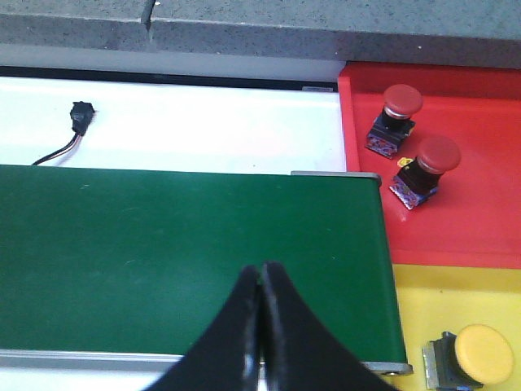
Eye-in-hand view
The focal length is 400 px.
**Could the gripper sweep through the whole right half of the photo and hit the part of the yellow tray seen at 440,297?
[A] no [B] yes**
[B]

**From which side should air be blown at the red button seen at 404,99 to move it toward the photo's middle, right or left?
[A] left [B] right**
[B]

